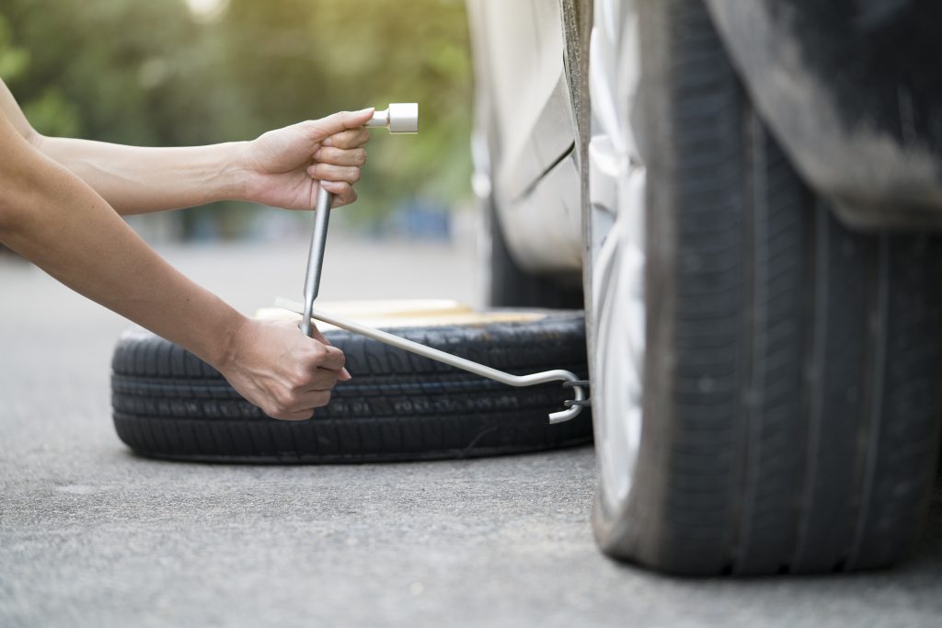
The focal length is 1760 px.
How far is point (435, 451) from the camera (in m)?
2.13
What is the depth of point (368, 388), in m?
2.10
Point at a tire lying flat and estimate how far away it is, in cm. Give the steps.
Location: (360, 405)
Edge pixels: (115, 414), (582, 376)
Apparent size = √((582 - 115)² + (414 - 376)²) = 469 px
Physical size ≈ 57.0 cm
Distance from the camera = focal length × physical size / apparent size = 1760 × 57.0 / 469 = 213.9 cm
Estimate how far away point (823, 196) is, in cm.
141.7
